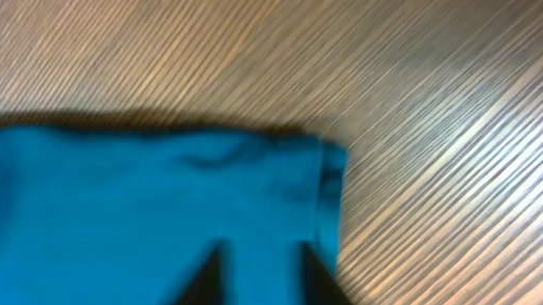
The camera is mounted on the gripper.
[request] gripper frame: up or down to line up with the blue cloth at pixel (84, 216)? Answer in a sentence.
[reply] You'd move down.
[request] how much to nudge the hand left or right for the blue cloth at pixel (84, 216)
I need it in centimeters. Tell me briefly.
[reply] Roughly 10.6 cm left for the blue cloth.
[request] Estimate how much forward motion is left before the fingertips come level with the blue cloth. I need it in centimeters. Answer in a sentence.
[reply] The blue cloth is 8.3 cm ahead.
